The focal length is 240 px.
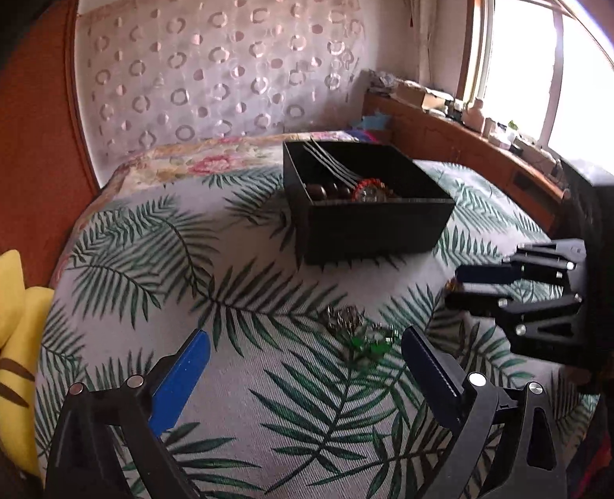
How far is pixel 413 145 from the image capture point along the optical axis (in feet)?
5.019

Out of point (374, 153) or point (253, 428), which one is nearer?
point (253, 428)

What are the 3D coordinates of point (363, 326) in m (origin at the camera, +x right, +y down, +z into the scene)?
(0.037, 0.050, 0.150)

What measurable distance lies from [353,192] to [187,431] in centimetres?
21.9

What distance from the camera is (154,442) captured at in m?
0.036

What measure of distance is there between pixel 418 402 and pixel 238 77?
81.21 inches

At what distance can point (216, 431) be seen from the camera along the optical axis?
0.095m

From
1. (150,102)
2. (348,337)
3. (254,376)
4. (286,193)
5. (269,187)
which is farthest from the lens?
(150,102)

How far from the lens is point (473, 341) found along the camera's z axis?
13.9 centimetres

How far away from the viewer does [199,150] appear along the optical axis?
1099 mm

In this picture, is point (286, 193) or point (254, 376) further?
point (286, 193)

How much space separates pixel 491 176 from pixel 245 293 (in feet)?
4.685

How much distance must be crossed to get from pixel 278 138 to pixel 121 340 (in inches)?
51.42

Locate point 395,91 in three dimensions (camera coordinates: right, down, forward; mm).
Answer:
(711, -1295, 1559)

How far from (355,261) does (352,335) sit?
0.066 m

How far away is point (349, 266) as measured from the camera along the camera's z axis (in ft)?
0.617

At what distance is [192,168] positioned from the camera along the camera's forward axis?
3.106ft

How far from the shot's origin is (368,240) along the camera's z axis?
179 millimetres

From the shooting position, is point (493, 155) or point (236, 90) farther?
point (236, 90)

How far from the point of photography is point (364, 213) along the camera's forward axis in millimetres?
160

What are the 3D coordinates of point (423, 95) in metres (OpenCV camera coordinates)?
(0.815, -1.091, 1.300)

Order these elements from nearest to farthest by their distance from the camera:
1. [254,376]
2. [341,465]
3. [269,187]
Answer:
1. [341,465]
2. [254,376]
3. [269,187]

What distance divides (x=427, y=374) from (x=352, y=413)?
0.057 metres
